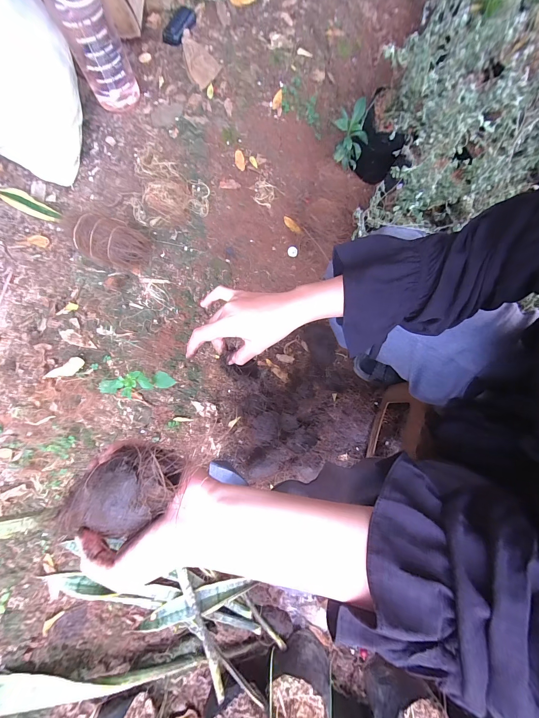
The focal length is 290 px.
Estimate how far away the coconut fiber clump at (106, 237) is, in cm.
60.3
